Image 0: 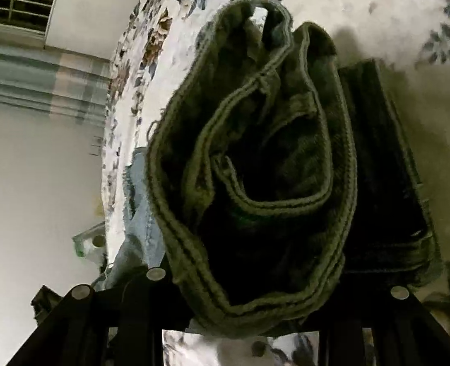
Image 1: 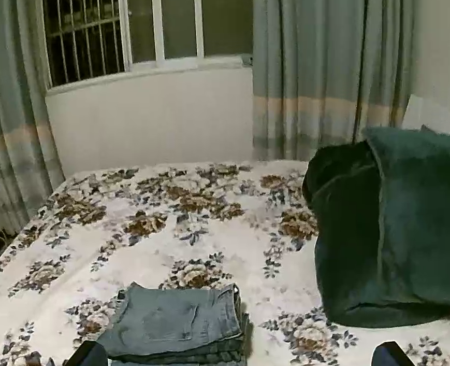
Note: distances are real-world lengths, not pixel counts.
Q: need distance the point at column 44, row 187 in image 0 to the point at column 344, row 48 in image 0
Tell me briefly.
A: Roughly 1.99 m.
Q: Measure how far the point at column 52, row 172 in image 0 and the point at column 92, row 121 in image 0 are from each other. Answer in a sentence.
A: It comes to 0.50 m.
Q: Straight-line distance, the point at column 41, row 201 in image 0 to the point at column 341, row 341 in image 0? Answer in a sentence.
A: They're about 1.99 m apart.
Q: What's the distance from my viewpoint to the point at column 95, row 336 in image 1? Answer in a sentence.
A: It's 0.72 m away.
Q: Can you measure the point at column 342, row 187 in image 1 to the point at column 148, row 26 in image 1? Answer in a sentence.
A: It comes to 1.55 m.
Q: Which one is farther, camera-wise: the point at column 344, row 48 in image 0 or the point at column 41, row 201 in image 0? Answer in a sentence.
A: The farther one is the point at column 41, row 201 in image 0.
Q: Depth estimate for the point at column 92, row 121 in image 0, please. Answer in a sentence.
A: I'd say 1.71 m.
